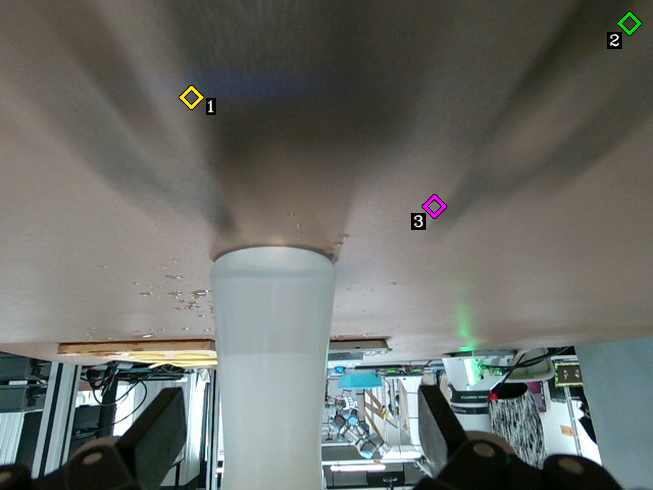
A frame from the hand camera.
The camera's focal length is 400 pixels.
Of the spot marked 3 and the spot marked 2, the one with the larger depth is the spot marked 3.
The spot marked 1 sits 0.093 m from the camera.
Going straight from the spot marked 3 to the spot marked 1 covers 0.101 m.
